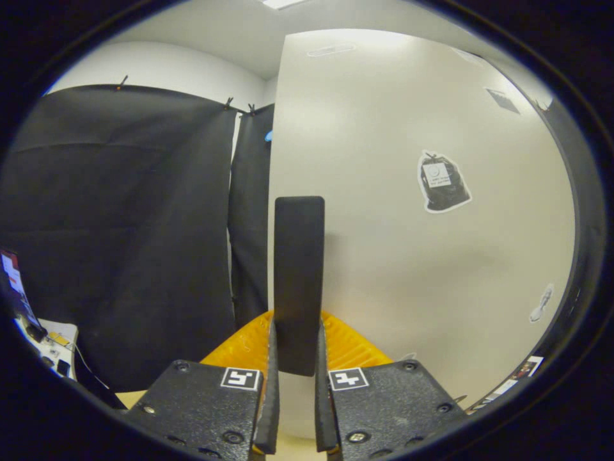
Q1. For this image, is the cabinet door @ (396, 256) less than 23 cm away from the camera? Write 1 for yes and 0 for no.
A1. 1

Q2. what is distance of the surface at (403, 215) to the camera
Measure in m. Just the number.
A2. 0.145

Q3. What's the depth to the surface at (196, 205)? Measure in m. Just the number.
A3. 0.486

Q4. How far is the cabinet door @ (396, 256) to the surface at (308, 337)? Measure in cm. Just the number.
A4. 9.3

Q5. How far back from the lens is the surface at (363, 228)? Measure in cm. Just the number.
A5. 15.8

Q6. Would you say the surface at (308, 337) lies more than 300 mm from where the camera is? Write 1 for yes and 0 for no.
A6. 0

